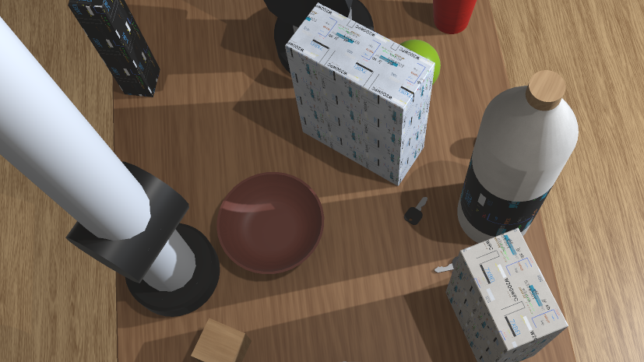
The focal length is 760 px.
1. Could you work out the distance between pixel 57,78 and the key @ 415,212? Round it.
~144 cm
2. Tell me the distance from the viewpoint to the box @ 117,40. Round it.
~88 cm
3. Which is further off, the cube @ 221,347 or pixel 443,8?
pixel 443,8
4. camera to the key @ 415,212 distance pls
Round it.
~92 cm
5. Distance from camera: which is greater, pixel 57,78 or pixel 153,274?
pixel 57,78
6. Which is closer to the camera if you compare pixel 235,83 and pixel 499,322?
pixel 499,322
